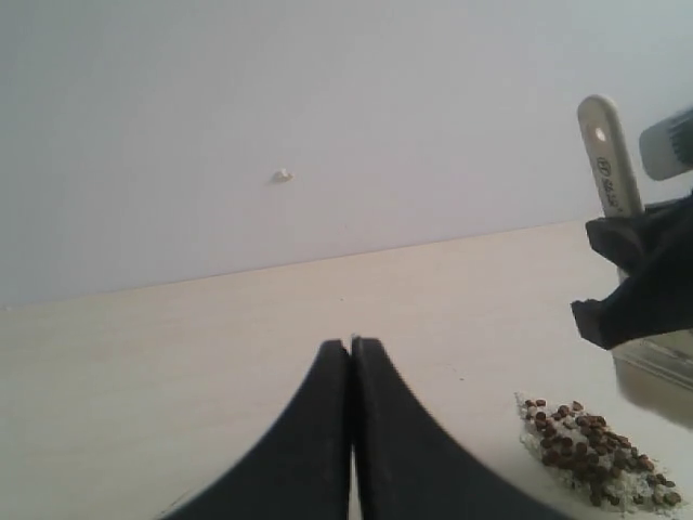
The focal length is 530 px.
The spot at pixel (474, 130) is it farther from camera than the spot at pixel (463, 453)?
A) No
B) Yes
B
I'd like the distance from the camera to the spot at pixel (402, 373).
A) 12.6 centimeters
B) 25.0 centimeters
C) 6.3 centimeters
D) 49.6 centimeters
D
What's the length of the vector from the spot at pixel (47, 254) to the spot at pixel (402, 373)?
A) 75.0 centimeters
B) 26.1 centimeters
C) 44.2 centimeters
C
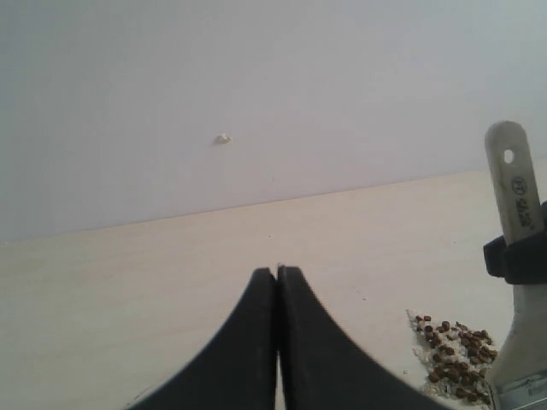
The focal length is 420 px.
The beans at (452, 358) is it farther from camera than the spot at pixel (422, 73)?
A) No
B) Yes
A
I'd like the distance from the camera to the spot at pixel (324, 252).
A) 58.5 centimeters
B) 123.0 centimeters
A
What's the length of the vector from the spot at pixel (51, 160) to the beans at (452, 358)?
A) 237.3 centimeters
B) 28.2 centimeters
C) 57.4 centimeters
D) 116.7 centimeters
C
